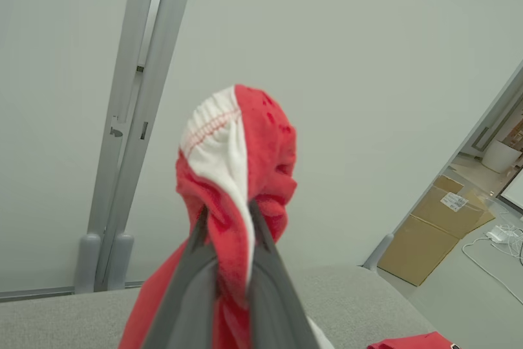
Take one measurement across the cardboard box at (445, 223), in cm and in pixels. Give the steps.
True size: about 44.8 cm
Edges: (403, 279), (470, 192)
Size in pixels = sqrt((470 - 403)^2 + (279 - 192)^2) = 110 px
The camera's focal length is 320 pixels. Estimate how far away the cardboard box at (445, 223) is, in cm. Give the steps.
Distance = focal length * true size / size in pixels = 320 * 44.8 / 110 = 130.3 cm
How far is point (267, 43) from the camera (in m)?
0.547
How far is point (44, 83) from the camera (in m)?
0.452
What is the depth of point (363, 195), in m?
0.935
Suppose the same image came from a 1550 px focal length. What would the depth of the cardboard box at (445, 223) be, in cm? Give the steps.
Distance = focal length * true size / size in pixels = 1550 * 44.8 / 110 = 631.3 cm
